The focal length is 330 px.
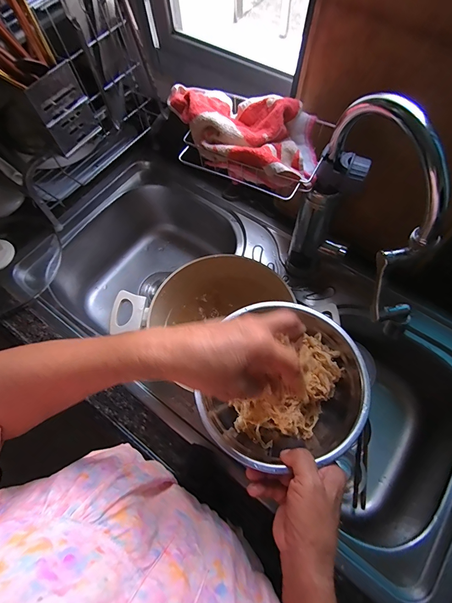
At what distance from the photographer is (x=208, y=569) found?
266 mm

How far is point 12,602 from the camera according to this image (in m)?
0.166

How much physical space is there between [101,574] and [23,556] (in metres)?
0.047

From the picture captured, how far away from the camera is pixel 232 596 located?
0.253 m

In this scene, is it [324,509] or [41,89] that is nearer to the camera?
[324,509]

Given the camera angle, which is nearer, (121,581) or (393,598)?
(121,581)

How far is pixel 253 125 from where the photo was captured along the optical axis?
432 millimetres

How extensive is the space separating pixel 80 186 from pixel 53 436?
1.617 ft

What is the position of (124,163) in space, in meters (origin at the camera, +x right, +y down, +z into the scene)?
(-0.231, -0.314, 0.743)

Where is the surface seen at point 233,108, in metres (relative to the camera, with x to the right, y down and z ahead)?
(0.011, -0.268, 0.455)

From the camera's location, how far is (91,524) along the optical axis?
8.93 inches

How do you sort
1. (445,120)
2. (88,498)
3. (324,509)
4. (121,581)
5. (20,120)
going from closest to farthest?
(121,581) → (88,498) → (324,509) → (445,120) → (20,120)

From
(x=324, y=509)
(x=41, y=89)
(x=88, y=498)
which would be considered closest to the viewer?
(x=88, y=498)

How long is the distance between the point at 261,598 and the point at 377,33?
0.570 metres

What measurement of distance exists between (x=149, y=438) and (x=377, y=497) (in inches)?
16.23

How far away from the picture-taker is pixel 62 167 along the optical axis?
675mm

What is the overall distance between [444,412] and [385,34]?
54.9 cm

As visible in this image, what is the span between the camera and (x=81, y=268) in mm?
760

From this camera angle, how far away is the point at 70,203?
2.269 feet

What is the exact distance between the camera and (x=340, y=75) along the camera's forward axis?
0.410 m

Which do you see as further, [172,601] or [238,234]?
[238,234]

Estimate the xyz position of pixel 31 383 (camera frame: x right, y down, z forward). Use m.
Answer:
(-0.160, 0.067, 0.268)

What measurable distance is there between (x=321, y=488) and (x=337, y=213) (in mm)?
391
